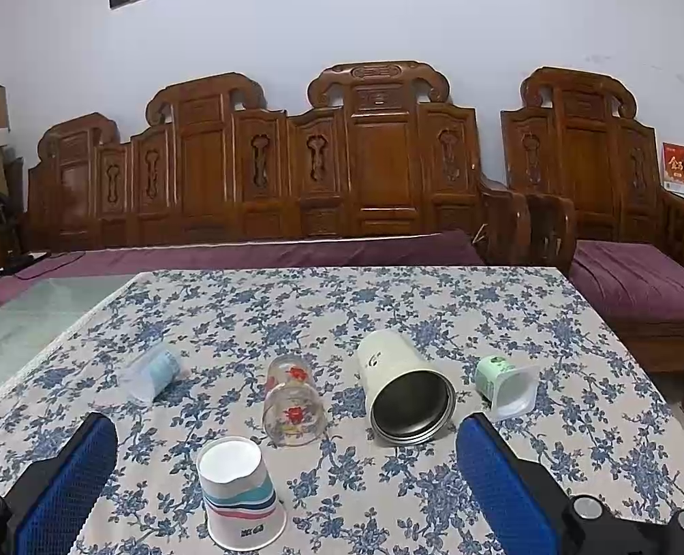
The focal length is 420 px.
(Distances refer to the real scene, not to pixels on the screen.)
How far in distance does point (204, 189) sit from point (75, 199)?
0.718 metres

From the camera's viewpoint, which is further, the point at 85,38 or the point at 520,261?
the point at 85,38

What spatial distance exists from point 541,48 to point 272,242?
1.318 metres

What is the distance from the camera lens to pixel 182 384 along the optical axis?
0.530 meters

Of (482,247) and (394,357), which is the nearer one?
(394,357)

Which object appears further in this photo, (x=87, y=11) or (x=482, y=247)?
(x=87, y=11)

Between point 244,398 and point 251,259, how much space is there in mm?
902

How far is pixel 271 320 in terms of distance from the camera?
698 millimetres

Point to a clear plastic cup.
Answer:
[153, 376]

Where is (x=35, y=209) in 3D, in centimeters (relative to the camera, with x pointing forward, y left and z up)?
(172.4, 156.1, 38.2)

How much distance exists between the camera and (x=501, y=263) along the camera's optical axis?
1077 mm

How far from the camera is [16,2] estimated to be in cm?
142.3

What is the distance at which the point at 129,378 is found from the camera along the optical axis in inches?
18.68

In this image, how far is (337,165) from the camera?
4.966ft

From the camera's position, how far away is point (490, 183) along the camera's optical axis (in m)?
1.271

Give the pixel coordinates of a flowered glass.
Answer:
(294,410)

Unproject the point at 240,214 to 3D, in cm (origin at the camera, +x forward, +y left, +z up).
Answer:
(157.4, 38.5, 24.4)

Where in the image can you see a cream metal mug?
(402,388)

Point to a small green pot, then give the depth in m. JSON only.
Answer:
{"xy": [507, 381], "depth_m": 0.430}

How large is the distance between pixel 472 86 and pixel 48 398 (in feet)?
5.258

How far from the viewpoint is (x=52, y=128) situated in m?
1.629
